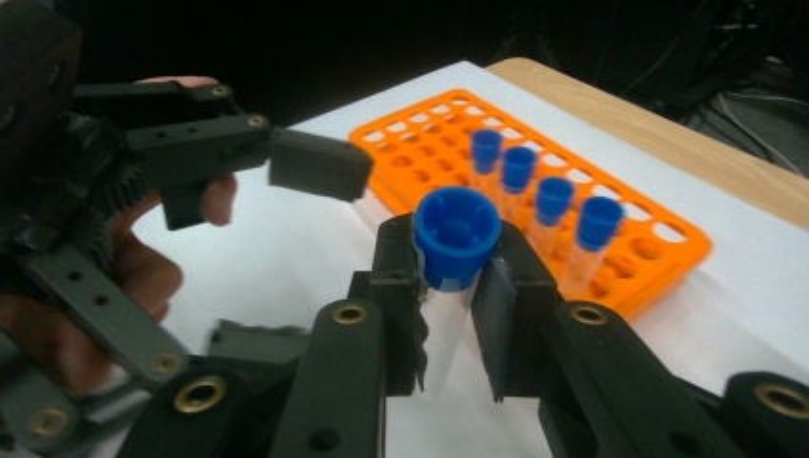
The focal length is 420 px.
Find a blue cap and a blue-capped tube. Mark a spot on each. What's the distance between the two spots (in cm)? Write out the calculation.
Blue cap: pixel (458, 224), depth ≈ 8.1 cm
Blue-capped tube: pixel (601, 210), depth ≈ 16.3 cm
Offset across the image ≈ 6.7 cm
Depth offset = 16.3 − 8.1 = 8.2 cm
Straight-line distance = √(offset across the image² + depth offset²) = √(6.7² + 8.2²) = 10.6 cm
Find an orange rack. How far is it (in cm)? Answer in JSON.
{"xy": [416, 142], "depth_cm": 33.6}
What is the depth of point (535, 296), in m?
0.072
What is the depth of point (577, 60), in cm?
147.5
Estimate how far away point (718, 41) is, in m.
1.375
